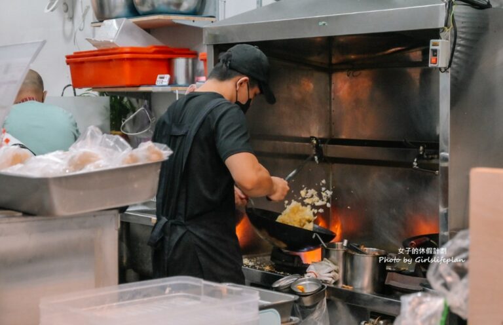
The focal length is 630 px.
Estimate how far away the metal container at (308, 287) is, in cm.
272.3
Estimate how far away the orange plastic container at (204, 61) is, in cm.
373.2
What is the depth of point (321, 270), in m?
2.877
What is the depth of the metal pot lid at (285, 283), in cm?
281.1
